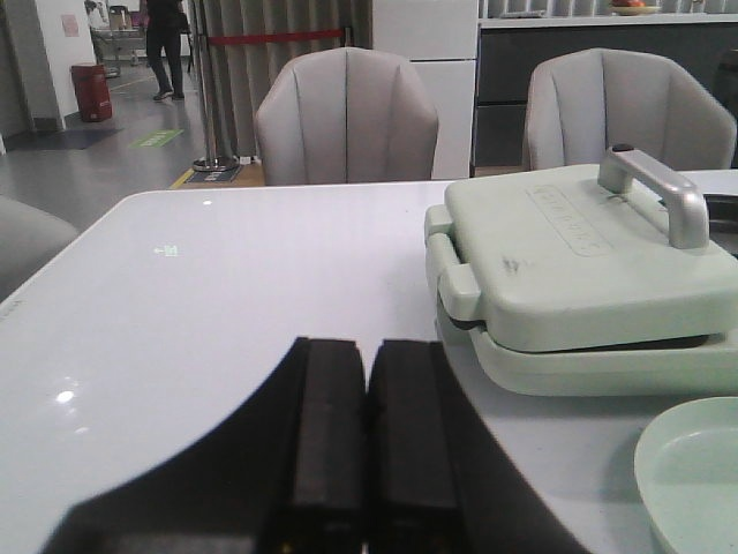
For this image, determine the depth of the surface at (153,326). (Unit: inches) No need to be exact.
21

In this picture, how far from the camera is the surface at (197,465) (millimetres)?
73

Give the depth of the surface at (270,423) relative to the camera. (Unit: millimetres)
84

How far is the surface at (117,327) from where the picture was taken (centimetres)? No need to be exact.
53

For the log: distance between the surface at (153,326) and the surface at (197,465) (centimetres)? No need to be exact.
49

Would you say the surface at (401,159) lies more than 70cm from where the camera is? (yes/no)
yes

